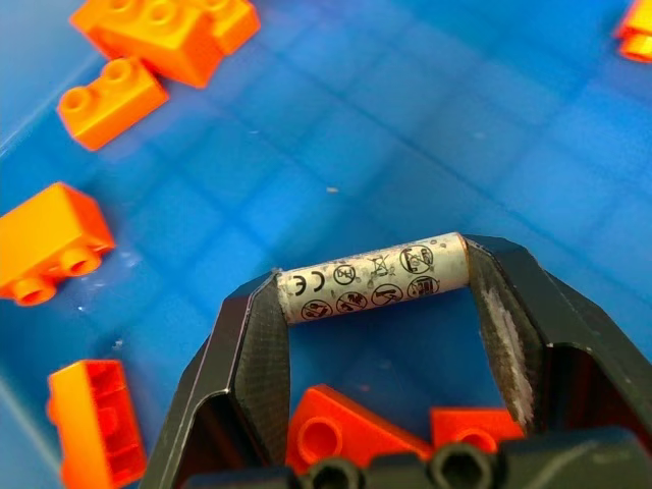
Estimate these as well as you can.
The camera sees the battery at (372, 275) at a depth of 9.7 cm.
The surface at (155, 182) lies at roughly 13.6 cm from the camera.
Seen from the camera, the surface at (283, 126) lies at a depth of 13.6 cm.
Along the camera's viewing axis, the surface at (412, 86) is 13.3 cm out.
Along the camera's viewing axis, the surface at (258, 410) is 7.0 cm out.
Of the surface at (46, 398) and the surface at (241, 55), the one nearer the lens is the surface at (46, 398).
From the lens, the surface at (284, 222) is about 12.5 cm away.
